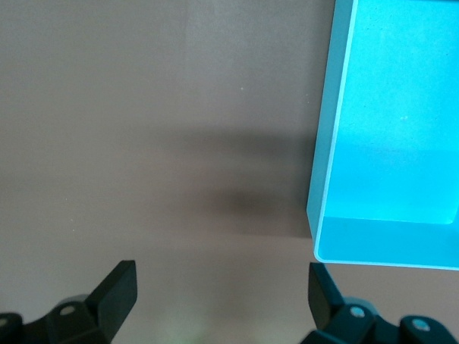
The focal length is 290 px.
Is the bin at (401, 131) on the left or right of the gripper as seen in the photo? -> right
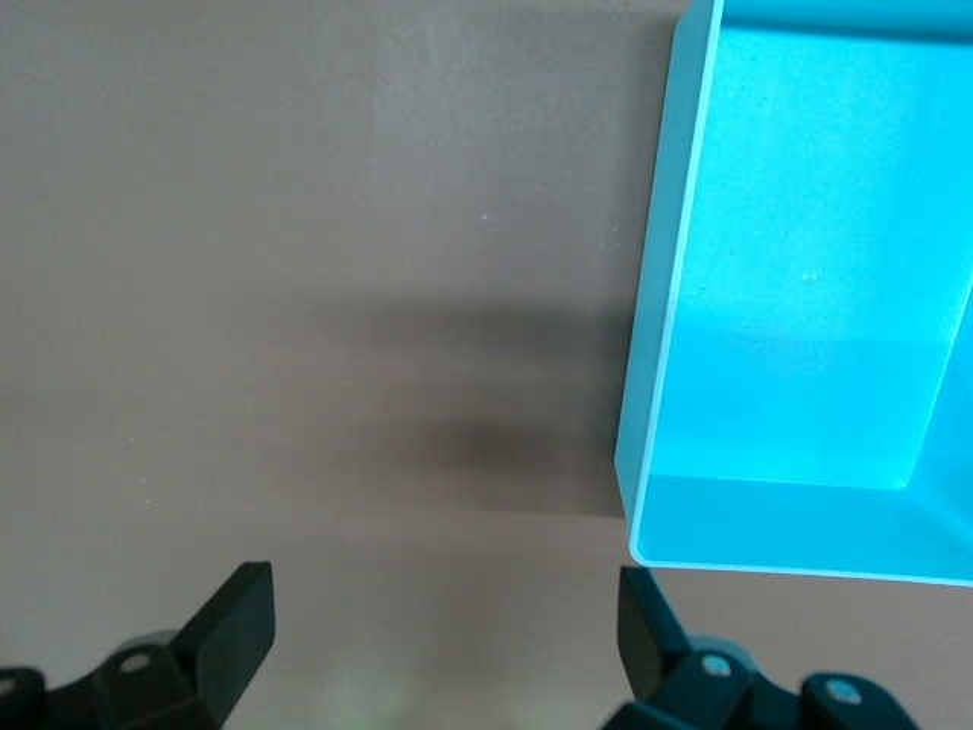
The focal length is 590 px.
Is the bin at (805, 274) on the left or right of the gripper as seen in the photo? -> right
